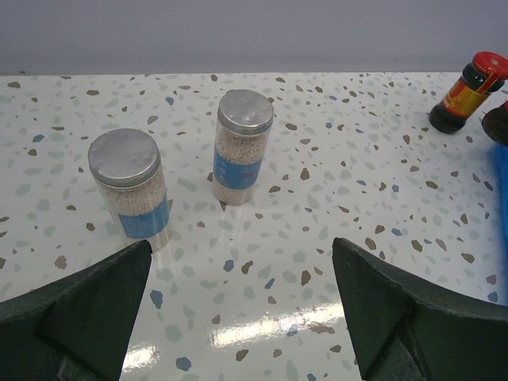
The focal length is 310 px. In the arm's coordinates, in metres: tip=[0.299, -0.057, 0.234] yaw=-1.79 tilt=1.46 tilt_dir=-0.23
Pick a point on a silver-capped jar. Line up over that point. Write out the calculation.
Silver-capped jar: at (124, 156)
Spot straight below the gripper: (219, 337)
Error right in the picture ≈ -0.095 m
Error up in the picture ≈ 0.110 m
Picture right, in the arm's axes = (cos(yaw), sin(yaw)) = (cos(-1.79), sin(-1.79)) = (-0.217, -0.976)
Picture up, in the arm's axes = (-sin(yaw), cos(yaw)) = (0.976, -0.217)
Move = error right × picture right + error up × picture up = -0.095 × (-0.217, -0.976) + 0.110 × (0.976, -0.217) = (0.128, 0.069) m
Target = tip + move = (0.299, -0.057) + (0.128, 0.069) = (0.427, 0.012) m
Distance to move = √(0.128² + 0.069²) = 0.145 m
Lined up to begin with (within 0.02 m)? 0.145 ≥ 0.02, so no
